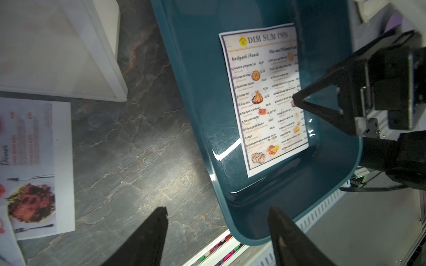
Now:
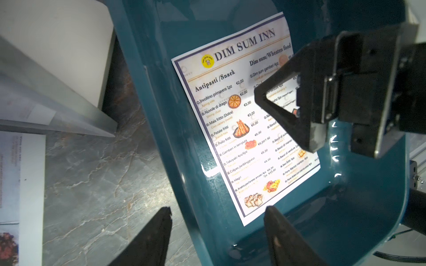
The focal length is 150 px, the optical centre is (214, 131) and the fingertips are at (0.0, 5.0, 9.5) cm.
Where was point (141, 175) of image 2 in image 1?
[149, 135]
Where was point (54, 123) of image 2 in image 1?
[75, 92]
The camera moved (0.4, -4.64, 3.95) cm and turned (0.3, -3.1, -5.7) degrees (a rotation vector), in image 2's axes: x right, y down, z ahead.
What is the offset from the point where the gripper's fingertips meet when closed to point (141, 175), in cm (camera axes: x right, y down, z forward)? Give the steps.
Same point in image 1: (149, 135)
Lens distortion: small
Without the rotation = (149, 135) rotated by (-0.3, 3.1, 5.7) degrees = (158, 130)
Parallax in y = 130 − 175 = -45 px
Pixels from centre = 130 − 131 = -1 px
Depth = (focal length × move down − pixels from centre × move ahead) / parallax = (150 × (-4.64) − (-1) × 3.95) / (-45) = (-696 − (-3.95)) / (-45) = -692.05 / (-45) = 15.4 cm
Right of the camera ≈ -7.6 cm
Down from the camera ≈ 4.3 cm
From the fingertips = (right, down, depth) − fingertips = (-7.6, 4.3, 15.4) − (0.0, 5.0, 9.5) = (-7.6, -0.7, 5.9) cm
Between the fingers? no
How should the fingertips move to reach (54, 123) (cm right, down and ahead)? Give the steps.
Same point in image 1: (75, 92)
Lens distortion: small
Without the rotation = (75, 92) rotated by (-0.3, 3.1, 5.7) degrees = (94, 82)
Parallax in y = 82 − 123 = -41 px
Pixels from centre = 82 − 131 = -49 px
Depth = (focal length × move down − pixels from centre × move ahead) / parallax = (150 × (-4.64) − (-49) × 3.95) / (-41) = (-696 − (-193.55)) / (-41) = -502.45 / (-41) = 12.3 cm
Right of the camera = (x − centre x) × depth / focal length = (54 − 214) × 12.3 / 150 = -13.1 cm
Down from the camera = (y − centre y) × depth / focal length = (123 − 131) × 12.3 / 150 = -0.7 cm
From the fingertips = (right, down, depth) − fingertips = (-13.1, -0.7, 12.3) − (0.0, 5.0, 9.5) = (-13.1, -5.7, 2.8) cm
Between the fingers? no
